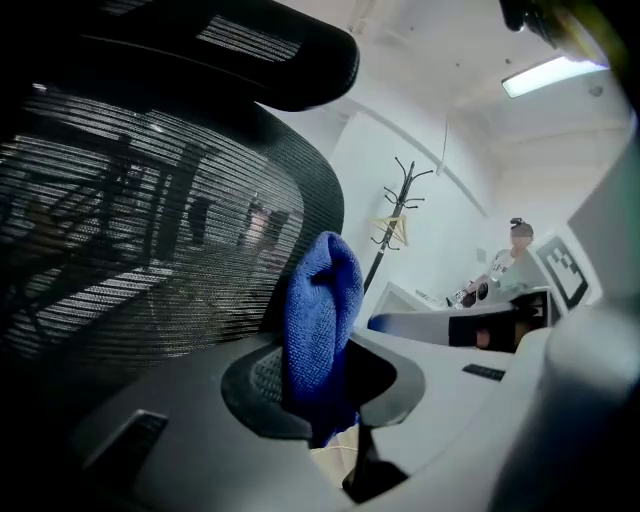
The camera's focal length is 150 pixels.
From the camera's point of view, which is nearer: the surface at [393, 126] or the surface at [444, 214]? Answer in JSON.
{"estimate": "surface at [393, 126]"}
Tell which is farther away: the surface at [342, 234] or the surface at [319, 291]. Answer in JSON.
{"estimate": "surface at [342, 234]"}
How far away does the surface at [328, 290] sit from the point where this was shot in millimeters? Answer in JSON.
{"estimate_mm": 88}
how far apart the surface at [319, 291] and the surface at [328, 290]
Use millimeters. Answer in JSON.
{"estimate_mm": 6}
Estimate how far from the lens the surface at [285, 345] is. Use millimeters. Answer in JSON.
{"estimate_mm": 72}
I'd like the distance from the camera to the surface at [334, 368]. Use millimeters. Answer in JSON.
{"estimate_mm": 72}
